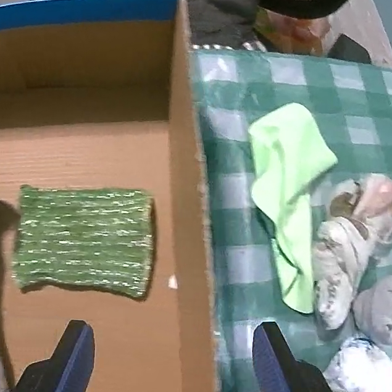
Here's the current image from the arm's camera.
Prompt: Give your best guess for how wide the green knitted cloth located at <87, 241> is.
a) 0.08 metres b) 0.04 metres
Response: a

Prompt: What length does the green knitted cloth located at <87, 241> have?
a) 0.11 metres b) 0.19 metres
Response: a

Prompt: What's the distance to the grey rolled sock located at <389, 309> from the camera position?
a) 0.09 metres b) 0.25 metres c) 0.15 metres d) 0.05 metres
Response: b

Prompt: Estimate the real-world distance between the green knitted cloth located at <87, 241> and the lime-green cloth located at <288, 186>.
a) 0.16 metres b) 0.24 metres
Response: a

